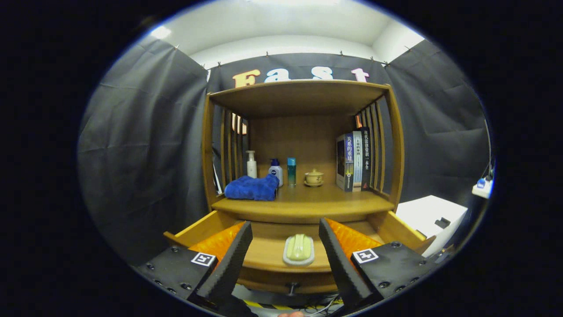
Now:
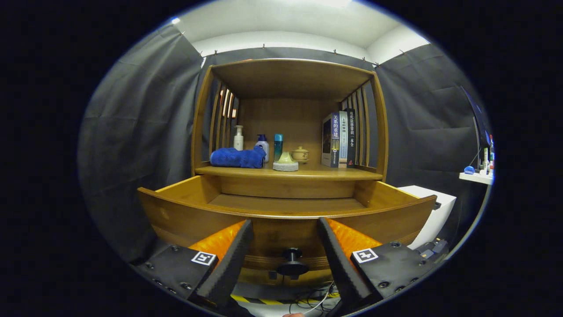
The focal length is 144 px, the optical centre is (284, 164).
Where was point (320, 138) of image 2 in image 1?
[335, 158]
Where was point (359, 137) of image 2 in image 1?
[374, 157]
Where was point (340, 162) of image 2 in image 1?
[354, 186]
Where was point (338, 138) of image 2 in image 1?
[352, 162]
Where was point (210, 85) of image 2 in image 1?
[211, 116]
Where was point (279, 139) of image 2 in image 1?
[292, 163]
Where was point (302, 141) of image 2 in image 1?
[316, 162]
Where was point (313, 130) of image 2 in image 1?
[327, 149]
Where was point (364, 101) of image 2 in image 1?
[379, 117]
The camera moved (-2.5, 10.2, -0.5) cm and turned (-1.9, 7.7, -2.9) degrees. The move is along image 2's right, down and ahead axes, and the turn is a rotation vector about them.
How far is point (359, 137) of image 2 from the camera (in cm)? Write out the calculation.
In image 1: (374, 157)
Lens distortion: too large to triangulate
Estimated depth ≈ 51.4 cm
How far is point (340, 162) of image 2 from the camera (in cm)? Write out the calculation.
In image 1: (354, 186)
Lens distortion: too large to triangulate
Estimated depth ≈ 54.2 cm
